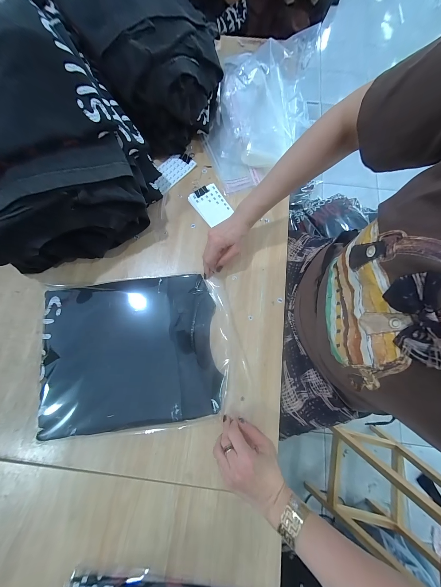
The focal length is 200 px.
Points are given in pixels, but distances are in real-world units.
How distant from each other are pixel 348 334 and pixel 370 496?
4.273 ft

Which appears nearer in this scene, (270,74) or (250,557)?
(250,557)

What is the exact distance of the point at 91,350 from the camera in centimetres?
39.0

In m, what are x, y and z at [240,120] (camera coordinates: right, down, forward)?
(0.048, -0.419, 0.492)

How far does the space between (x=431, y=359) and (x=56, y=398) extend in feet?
1.700

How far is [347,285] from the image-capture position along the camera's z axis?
24.8 cm

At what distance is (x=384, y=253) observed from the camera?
184 millimetres

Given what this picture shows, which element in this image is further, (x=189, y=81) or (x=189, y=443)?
(x=189, y=81)

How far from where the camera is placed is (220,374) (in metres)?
0.394

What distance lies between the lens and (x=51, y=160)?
1.013 feet

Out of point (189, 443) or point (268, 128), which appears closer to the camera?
point (189, 443)

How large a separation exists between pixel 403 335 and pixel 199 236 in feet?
1.306

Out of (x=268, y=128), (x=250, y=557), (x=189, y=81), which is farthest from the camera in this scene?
(x=268, y=128)

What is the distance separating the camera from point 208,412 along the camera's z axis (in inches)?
14.66

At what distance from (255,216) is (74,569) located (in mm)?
643

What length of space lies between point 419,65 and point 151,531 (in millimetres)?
696

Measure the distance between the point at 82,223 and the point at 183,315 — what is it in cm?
24.8

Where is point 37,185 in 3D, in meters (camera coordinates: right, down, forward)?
(-0.269, -0.158, 0.298)

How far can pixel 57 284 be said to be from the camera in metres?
0.428

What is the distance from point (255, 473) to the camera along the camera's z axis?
29.8cm

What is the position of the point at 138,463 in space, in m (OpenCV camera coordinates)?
(-0.144, 0.297, 0.356)

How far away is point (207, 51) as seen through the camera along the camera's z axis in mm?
448

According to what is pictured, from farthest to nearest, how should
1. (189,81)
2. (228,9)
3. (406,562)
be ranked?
(406,562) → (228,9) → (189,81)
